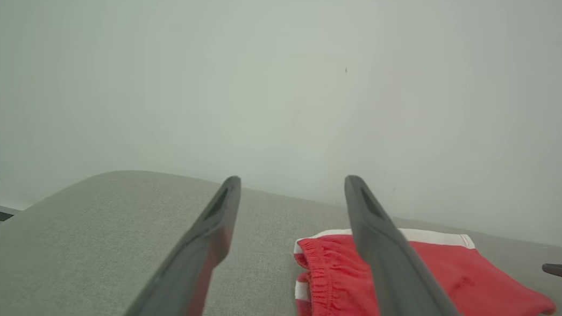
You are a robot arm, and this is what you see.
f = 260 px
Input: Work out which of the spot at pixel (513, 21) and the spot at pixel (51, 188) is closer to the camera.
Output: The spot at pixel (513, 21).
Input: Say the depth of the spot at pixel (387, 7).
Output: 52.7 centimetres.
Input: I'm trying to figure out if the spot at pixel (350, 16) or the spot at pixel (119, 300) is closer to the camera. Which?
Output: The spot at pixel (119, 300).
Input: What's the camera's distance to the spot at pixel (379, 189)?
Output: 63.7 centimetres.
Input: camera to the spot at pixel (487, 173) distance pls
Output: 60.2 centimetres.
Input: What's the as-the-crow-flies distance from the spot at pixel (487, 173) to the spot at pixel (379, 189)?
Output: 26.0 centimetres.
